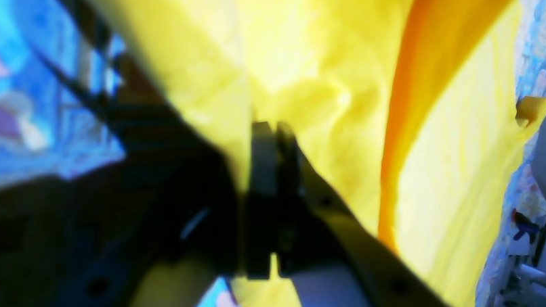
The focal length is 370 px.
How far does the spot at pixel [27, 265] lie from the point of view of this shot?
3.3 inches
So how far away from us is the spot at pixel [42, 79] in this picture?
3.1 inches
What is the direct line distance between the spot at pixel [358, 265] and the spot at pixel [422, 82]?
6.3 inches
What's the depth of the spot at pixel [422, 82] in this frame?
8.0 inches
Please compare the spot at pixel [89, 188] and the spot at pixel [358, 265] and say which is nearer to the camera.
the spot at pixel [358, 265]
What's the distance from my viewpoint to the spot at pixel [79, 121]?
3.4 inches
